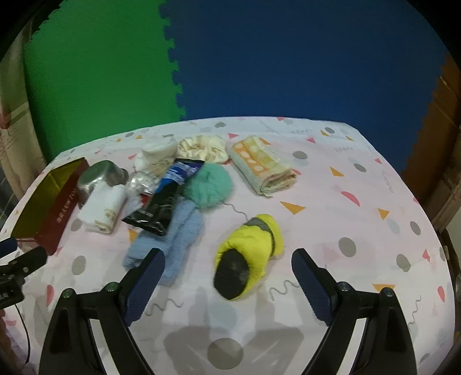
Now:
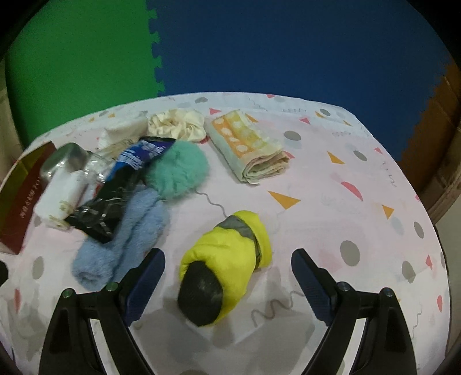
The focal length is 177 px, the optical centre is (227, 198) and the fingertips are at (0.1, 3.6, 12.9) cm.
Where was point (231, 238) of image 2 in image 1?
[254, 231]
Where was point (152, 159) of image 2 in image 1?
[189, 177]
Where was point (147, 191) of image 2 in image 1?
[187, 202]
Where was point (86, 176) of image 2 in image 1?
[129, 189]
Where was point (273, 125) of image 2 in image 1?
[283, 147]
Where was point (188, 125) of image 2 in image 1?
[212, 149]
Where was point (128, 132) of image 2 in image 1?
[163, 154]
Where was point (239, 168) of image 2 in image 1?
[256, 183]
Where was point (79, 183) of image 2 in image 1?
[121, 195]
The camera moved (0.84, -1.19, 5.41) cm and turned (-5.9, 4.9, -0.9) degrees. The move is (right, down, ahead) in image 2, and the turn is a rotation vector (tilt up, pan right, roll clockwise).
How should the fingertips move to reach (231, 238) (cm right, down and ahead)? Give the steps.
Match in image 1: (254, 231)
Lens distortion: small
With the camera's turn undone = (254, 231) rotated by (5.9, -4.9, 0.9) degrees = (238, 212)
Disparity in y = 212 - 238 = -26 px
Pixels from centre = 212 - 198 = 14 px
Depth = (focal length × move down - pixels from centre × move ahead) / disparity = (177 × (-1.19) - 14 × 5.41) / (-26) = (-210.63 - 75.74) / (-26) = -286.37 / (-26) = 11.0 cm
Right of the camera = (x - centre x) × depth / focal length = (231 - 227) × 11.0 / 177 = 0.2 cm
Down from the camera = (y - centre y) × depth / focal length = (238 - 198) × 11.0 / 177 = 2.5 cm
From the fingertips = (right, down, depth) - fingertips = (0.2, 2.5, 11.0) - (0.1, 3.6, 12.9) = (0.1, -1.1, -1.9) cm
Between the fingers? maybe
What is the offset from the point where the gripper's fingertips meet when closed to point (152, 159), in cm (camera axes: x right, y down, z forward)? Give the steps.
Match in image 1: (189, 177)
Lens distortion: too large to triangulate
Estimated depth ≈ 17.4 cm
Right of the camera ≈ -7.9 cm
Down from the camera ≈ -4.1 cm
From the fingertips = (right, down, depth) - fingertips = (-7.9, -4.1, 17.4) - (0.1, 3.6, 12.9) = (-8.0, -7.7, 4.5) cm
Between the fingers? no
